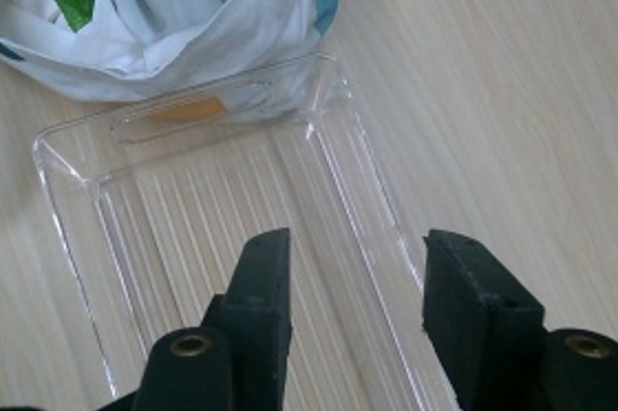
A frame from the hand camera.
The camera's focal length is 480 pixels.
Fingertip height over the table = 197 millimeters
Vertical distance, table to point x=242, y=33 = 93 millimeters
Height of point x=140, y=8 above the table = 20 millimeters
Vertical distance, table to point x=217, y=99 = 30 millimeters
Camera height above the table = 307 millimeters
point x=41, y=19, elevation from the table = 25 millimeters
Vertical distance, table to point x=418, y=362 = 0 millimeters
